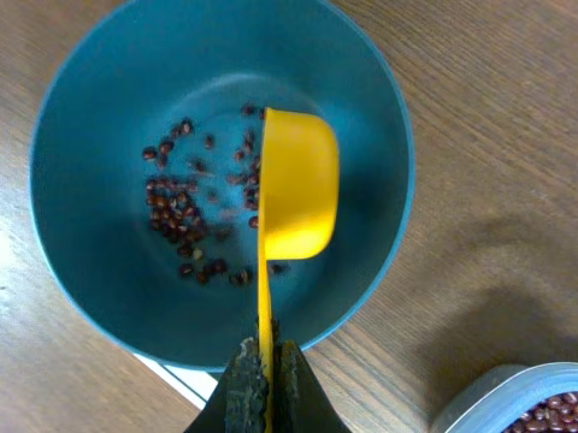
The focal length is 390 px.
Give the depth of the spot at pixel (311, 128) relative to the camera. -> 0.139 m.
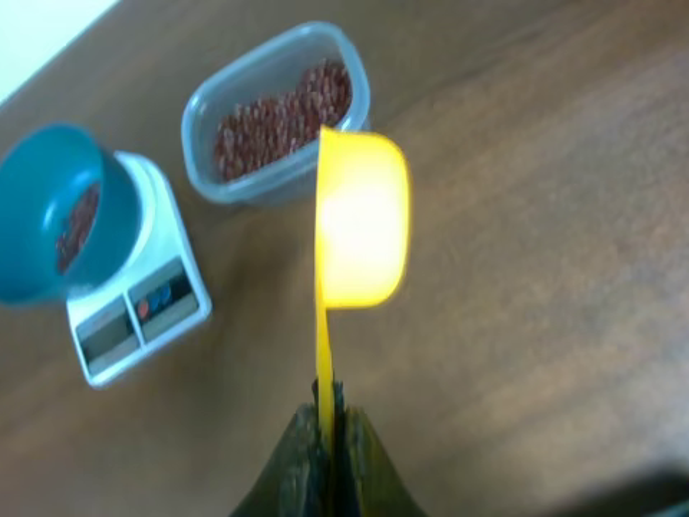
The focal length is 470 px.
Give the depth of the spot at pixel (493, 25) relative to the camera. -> 0.391 m.
